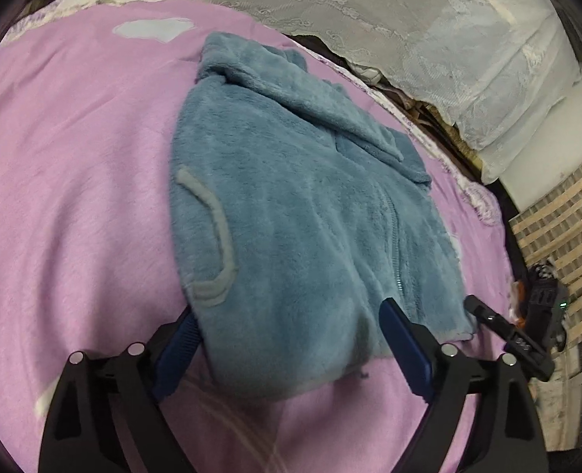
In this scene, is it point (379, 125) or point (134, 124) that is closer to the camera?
point (134, 124)

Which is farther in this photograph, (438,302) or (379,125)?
(379,125)

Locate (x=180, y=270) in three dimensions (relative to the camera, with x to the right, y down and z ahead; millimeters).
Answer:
(-46, 14, 90)

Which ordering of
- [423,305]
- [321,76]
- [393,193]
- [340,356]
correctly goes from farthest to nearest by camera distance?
[321,76]
[393,193]
[423,305]
[340,356]

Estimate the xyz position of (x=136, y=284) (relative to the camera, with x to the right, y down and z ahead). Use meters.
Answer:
(-0.063, 0.019, 0.080)

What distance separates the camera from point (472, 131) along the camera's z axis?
2.061 feet

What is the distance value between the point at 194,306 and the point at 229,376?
0.104 feet

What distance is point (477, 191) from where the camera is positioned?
26.32 inches

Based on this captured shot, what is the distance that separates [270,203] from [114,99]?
0.14 meters

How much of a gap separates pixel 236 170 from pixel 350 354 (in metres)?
0.12

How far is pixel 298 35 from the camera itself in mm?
524

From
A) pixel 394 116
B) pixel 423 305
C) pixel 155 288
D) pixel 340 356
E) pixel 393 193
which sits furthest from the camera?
pixel 394 116

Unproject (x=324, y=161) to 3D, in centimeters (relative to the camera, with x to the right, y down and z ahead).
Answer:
(2.8, -6.3, 19.1)

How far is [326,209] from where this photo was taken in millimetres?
161

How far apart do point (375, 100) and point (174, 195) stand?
56.8 cm

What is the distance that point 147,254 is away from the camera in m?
0.09

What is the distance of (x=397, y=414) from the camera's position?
0.372ft

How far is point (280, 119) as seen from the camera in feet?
0.64

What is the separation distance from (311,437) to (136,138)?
184 mm

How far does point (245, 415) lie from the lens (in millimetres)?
79

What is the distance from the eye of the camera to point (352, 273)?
14.1 cm

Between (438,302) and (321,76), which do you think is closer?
(438,302)
